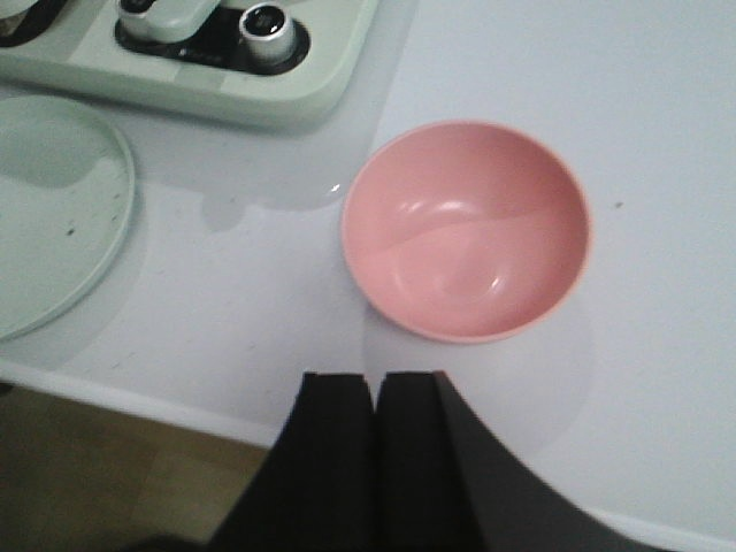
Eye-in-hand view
> Farther one, point (x=158, y=73) or point (x=156, y=522)?
Point (x=156, y=522).
> I'd like to know the distance between point (x=156, y=522) and point (x=56, y=142). [centimetres]
75.8 cm.
> What distance separates point (x=158, y=73) from point (x=280, y=499)? [centimetres]
34.7 cm.
